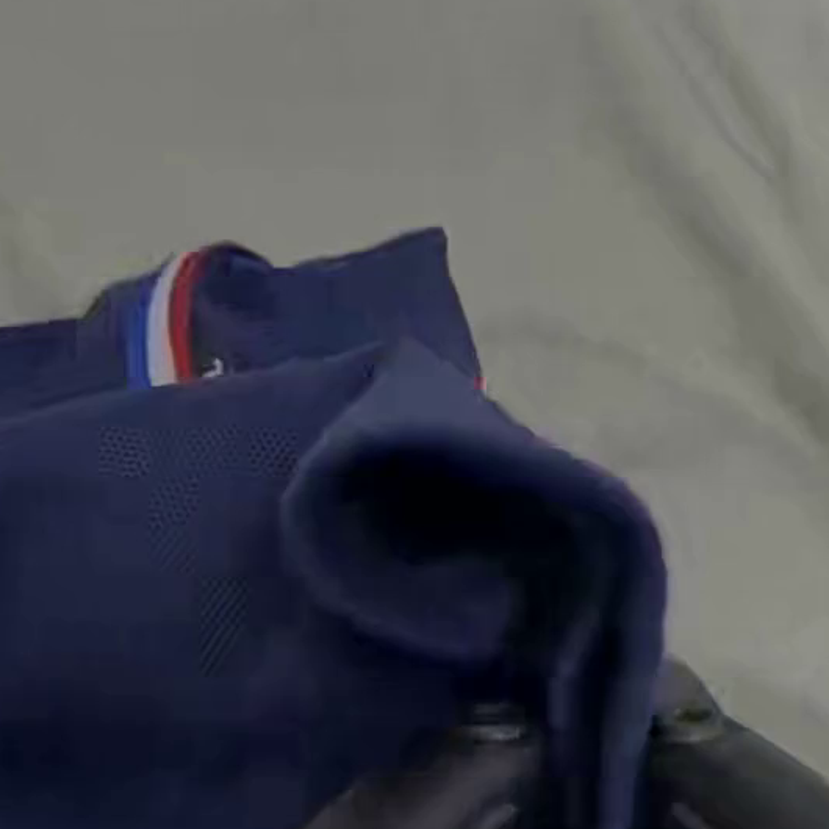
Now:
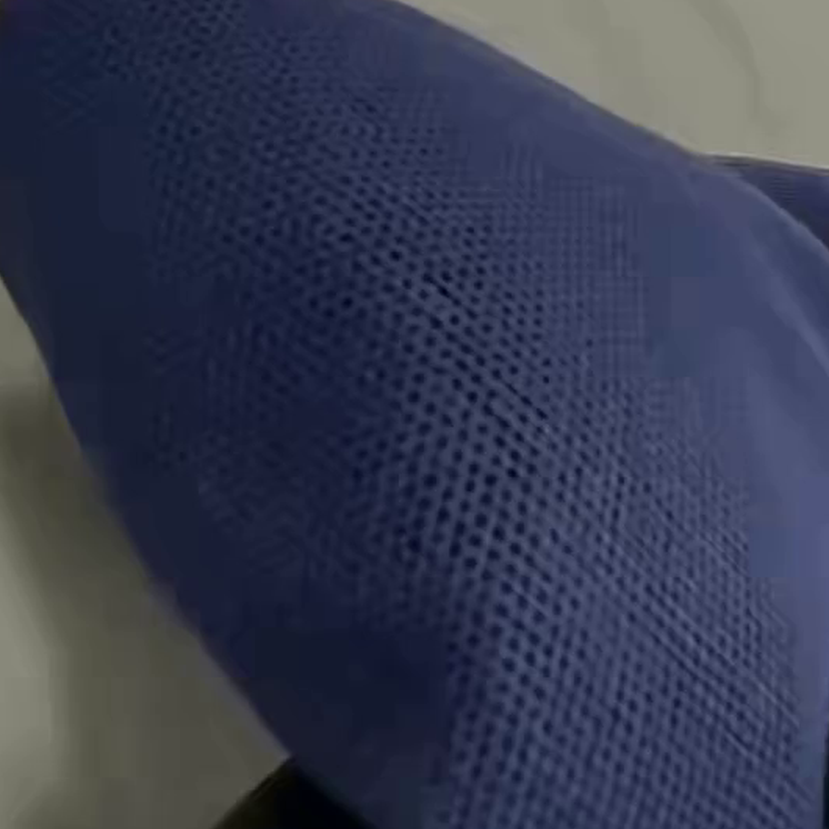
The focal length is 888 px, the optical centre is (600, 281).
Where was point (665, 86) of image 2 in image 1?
out of view
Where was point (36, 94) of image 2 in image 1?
moved
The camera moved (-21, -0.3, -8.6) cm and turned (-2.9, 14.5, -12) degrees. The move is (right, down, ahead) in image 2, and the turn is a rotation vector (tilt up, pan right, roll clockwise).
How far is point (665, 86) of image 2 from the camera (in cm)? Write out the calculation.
Same point in image 1: out of view, so can't triangulate
Depth ≈ 19.2 cm
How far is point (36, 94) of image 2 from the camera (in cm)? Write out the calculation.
Same point in image 1: it moved, so can't triangulate
Depth ≈ 6.4 cm
